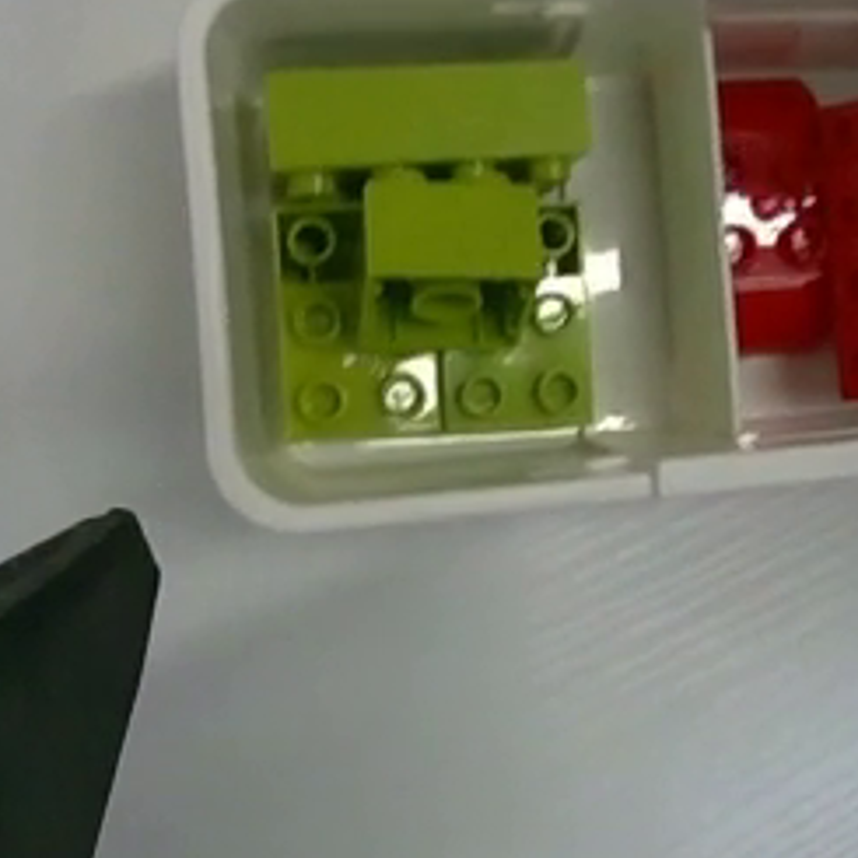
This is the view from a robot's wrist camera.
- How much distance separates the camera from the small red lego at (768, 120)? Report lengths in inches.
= 11.6
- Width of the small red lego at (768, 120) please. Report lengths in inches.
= 0.8
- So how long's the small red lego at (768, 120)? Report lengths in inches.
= 2.3
